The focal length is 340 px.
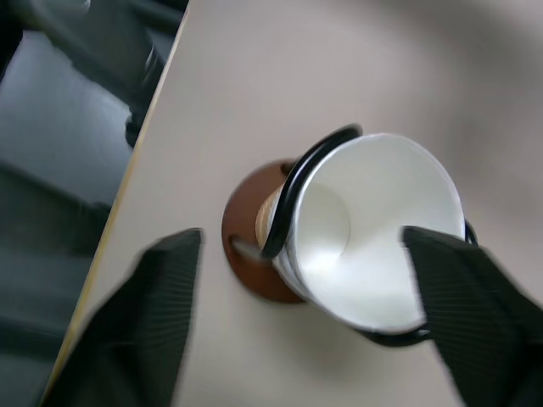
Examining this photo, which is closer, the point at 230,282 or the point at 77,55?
the point at 230,282

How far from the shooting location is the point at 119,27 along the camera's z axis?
1.252 feet

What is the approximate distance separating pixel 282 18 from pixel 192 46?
0.079 metres

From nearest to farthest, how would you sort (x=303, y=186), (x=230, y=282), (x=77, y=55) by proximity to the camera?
(x=303, y=186) → (x=230, y=282) → (x=77, y=55)

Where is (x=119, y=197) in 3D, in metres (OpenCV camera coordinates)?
(-0.109, -0.005, 0.245)

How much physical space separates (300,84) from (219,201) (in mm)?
118

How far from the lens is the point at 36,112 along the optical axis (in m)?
0.873

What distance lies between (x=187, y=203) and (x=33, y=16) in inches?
9.95

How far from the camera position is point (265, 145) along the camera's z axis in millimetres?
266

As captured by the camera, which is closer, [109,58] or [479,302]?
[479,302]

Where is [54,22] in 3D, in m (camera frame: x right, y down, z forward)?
(-0.209, -0.179, 0.325)

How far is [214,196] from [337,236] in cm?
9.6

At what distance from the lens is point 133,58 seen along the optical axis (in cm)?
42.5

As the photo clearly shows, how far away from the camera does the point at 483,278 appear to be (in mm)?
69

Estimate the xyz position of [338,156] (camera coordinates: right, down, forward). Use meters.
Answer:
(0.032, -0.022, 0.153)

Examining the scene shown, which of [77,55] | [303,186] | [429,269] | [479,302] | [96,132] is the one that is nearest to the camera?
[479,302]

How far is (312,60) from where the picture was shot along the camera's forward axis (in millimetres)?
279

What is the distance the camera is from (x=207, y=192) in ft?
0.836

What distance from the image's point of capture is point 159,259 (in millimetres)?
75

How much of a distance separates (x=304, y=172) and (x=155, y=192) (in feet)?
0.486

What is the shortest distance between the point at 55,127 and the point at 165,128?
0.809 metres

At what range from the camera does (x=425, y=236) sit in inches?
3.68

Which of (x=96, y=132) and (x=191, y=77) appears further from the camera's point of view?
(x=96, y=132)
